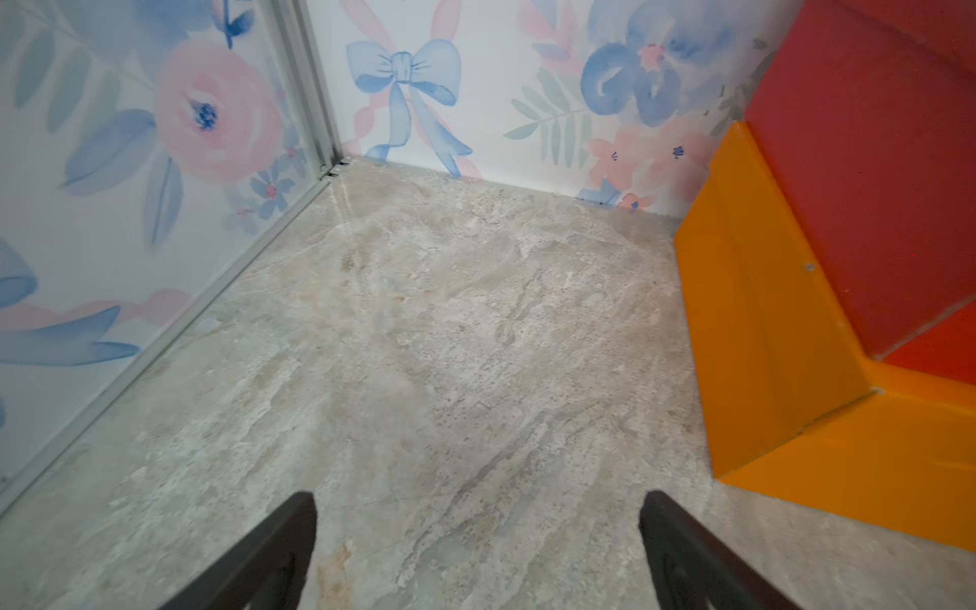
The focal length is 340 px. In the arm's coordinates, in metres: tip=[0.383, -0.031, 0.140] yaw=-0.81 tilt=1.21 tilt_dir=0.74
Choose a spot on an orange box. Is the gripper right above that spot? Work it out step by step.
Orange box: at (839, 433)
Where the gripper would land: (470, 573)
Offset right in the picture ~ 0.165 m
Offset up in the picture ~ 0.038 m
Picture right, in the arm's axes = (cos(yaw), sin(yaw)) = (cos(-0.81), sin(-0.81)) = (0.689, -0.724)
Picture up, in the arm's axes = (-sin(yaw), cos(yaw)) = (0.724, 0.689)
Move = offset right * picture right + offset up * picture up = 0.165 * (0.689, -0.724) + 0.038 * (0.724, 0.689) = (0.141, -0.093) m
Goal = tip + move = (0.383, -0.031) + (0.141, -0.093) = (0.524, -0.124) m
Distance to move = sqrt(0.141**2 + (-0.093)**2) = 0.169 m
Lined up (within 0.02 m)? 0.169 >= 0.02, so no
